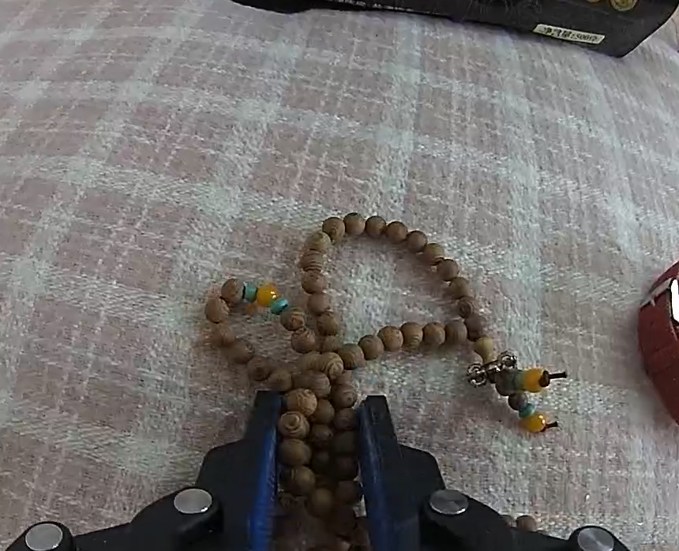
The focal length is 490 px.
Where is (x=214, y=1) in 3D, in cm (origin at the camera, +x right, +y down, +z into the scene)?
(-5.7, -12.9, 19.7)

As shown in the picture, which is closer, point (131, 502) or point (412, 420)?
point (131, 502)

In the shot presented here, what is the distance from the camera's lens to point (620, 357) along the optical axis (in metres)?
0.139

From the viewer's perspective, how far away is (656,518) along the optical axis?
0.377 feet

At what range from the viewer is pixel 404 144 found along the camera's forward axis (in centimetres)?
16.5

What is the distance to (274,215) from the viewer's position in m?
0.145

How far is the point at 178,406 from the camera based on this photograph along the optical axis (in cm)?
11.5

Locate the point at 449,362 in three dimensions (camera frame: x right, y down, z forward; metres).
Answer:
(0.030, 0.024, 0.130)

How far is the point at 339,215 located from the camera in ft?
0.485

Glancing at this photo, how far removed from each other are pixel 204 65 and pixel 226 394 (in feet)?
0.418

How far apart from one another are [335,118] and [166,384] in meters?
0.107

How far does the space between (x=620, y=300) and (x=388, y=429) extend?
0.331 ft

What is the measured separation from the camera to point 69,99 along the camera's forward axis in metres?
0.157

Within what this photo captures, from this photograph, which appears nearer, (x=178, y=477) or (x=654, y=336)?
(x=178, y=477)

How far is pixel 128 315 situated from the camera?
0.124 m

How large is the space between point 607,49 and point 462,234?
17.8 cm

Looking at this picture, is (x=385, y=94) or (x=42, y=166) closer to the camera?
(x=42, y=166)

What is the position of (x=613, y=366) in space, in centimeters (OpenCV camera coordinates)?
(8.8, 2.9, 13.7)

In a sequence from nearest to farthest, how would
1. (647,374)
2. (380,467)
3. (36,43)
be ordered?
(380,467) < (647,374) < (36,43)

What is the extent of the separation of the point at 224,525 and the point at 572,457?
0.100 metres

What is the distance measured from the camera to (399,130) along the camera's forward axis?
0.168 m

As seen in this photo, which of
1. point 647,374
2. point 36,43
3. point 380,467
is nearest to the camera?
point 380,467

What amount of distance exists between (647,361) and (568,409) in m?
0.038
